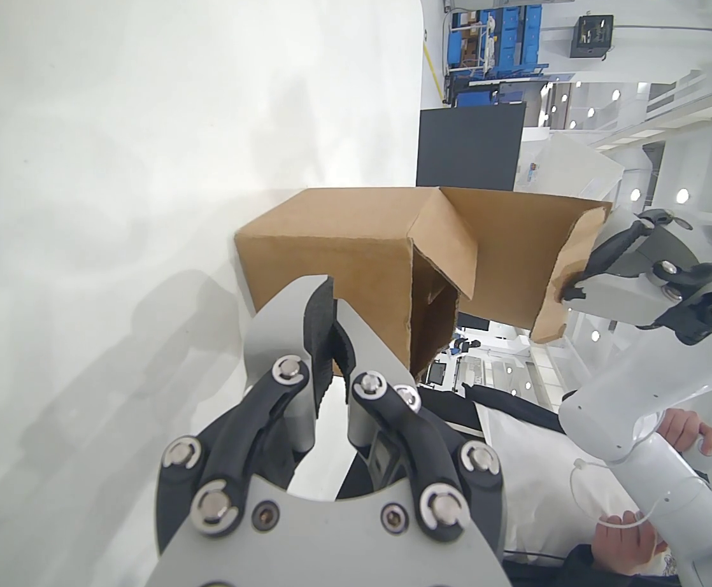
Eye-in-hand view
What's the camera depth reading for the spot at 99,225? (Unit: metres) 0.08
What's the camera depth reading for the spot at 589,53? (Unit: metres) 5.16
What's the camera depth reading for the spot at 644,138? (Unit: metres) 5.43
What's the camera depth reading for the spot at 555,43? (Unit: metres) 5.34
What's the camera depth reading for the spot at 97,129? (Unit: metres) 0.08
